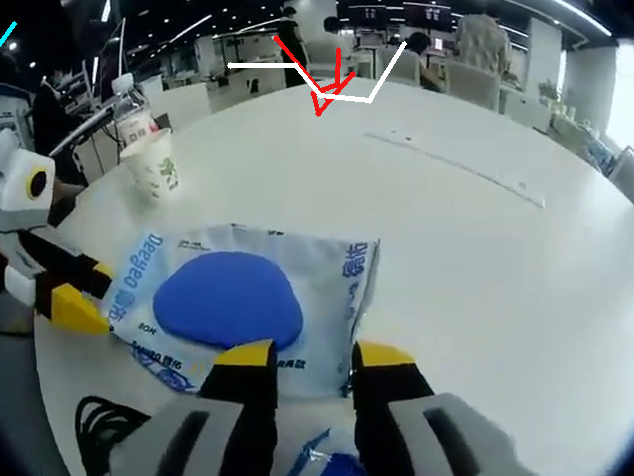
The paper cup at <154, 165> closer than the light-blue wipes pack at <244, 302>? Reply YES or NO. NO
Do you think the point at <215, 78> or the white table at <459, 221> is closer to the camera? the white table at <459, 221>
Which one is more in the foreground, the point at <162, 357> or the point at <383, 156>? the point at <162, 357>
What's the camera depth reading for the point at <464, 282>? 0.16 metres
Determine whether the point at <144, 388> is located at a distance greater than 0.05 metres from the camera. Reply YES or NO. YES
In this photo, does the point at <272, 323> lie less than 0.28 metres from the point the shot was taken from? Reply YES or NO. YES
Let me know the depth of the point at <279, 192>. 0.25 metres
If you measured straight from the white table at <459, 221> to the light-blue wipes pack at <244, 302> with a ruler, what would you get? 0.20 metres
